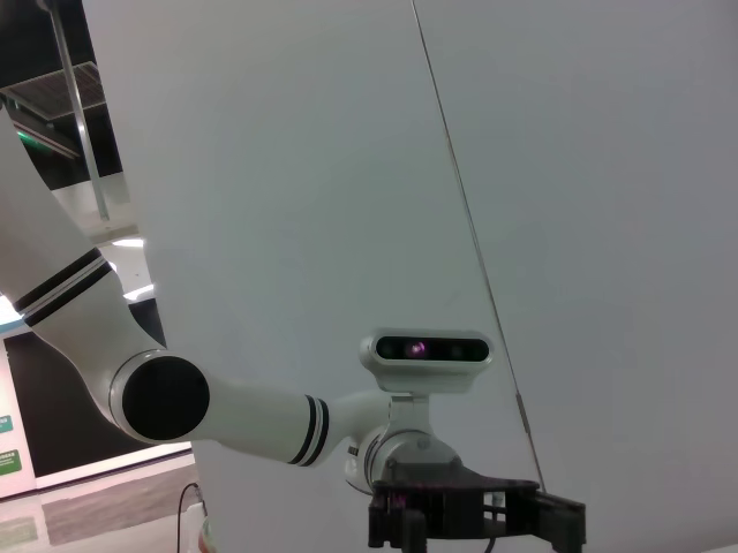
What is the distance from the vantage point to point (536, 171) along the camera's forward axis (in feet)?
2.493

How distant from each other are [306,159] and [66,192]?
4.750 m

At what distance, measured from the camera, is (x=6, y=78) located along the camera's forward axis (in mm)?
4056

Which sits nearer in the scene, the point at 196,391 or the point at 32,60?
the point at 196,391

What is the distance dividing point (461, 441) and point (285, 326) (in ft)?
0.772

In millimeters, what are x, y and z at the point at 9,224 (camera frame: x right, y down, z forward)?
(-258, -38, 496)

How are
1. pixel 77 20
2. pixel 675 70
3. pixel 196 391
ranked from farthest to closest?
pixel 77 20 → pixel 675 70 → pixel 196 391

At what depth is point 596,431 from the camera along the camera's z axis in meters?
0.747

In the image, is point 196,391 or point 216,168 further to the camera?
point 216,168

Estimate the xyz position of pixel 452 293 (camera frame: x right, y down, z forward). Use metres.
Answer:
(0.084, 0.017, 0.769)

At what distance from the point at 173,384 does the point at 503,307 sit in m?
0.390

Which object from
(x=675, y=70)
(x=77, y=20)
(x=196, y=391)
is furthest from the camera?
(x=77, y=20)

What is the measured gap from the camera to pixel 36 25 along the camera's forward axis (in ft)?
11.827

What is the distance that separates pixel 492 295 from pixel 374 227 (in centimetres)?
15.2

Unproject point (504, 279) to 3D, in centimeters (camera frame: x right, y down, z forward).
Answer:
(13.9, 0.1, 76.2)

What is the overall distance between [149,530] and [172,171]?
2.558m

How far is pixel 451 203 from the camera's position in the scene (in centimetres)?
77.1

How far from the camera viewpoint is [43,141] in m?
4.801

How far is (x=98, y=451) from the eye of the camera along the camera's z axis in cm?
444.6

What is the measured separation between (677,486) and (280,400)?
0.447m

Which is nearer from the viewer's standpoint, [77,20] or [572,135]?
[572,135]

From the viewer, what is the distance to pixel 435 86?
0.777m

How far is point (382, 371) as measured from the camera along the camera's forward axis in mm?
512
